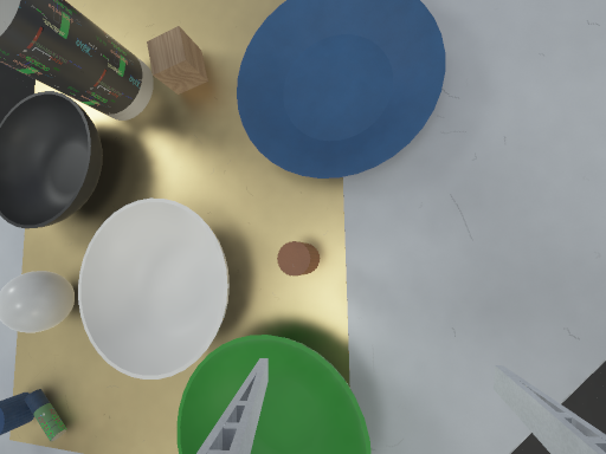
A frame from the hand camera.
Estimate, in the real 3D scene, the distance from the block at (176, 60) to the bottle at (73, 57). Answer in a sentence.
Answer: The straight-line distance between the block at (176, 60) and the bottle at (73, 57) is 7.5 centimetres.
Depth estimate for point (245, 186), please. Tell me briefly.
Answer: The camera depth at point (245, 186) is 28.4 centimetres.
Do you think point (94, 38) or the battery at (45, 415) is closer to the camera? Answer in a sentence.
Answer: Comparing point (94, 38) and the battery at (45, 415), the smaller distance from the camera belongs to point (94, 38).
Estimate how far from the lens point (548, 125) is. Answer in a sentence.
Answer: The estimated depth of point (548, 125) from the camera is 22.4 centimetres.
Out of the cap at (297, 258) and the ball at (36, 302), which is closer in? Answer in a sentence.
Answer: Of the cap at (297, 258) and the ball at (36, 302), the lower depth value goes to the cap.
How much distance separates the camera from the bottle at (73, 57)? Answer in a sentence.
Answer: The z-distance from the camera to the bottle at (73, 57) is 24.8 centimetres.
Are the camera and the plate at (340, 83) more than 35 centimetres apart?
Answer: no
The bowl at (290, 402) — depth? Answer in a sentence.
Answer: Measured from the camera, the bowl at (290, 402) is 25.0 centimetres away.
